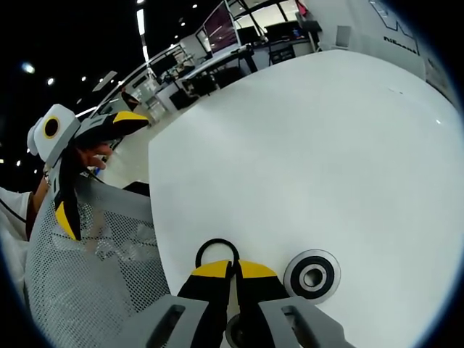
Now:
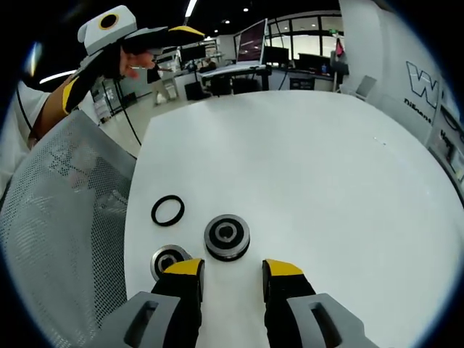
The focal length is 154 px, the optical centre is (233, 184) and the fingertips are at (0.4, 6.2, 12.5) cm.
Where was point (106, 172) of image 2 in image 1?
[120, 225]
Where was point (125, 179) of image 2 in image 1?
[145, 222]
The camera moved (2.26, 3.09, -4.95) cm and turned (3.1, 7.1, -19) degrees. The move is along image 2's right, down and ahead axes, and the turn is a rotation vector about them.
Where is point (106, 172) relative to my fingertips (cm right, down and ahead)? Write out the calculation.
Same point in image 1: (120, 225)
Lens distortion: too large to triangulate
Depth ~ 20.6 cm
Right of the camera ~ -22.9 cm
Down from the camera ~ -2.3 cm
Offset = (right, down, depth) - fingertips = (-22.9, -2.3, 20.6) - (0.4, 6.2, 12.5) = (-23.3, -8.5, 8.1) cm
Between the fingers? no
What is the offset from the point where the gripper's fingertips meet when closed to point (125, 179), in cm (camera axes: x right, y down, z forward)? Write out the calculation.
Same point in image 1: (145, 222)
Lens distortion: too large to triangulate
Depth ~ 24.3 cm
Right of the camera ~ -21.1 cm
Down from the camera ~ -1.1 cm
Offset = (right, down, depth) - fingertips = (-21.1, -1.1, 24.3) - (0.4, 6.2, 12.5) = (-21.5, -7.3, 11.8) cm
Between the fingers? no
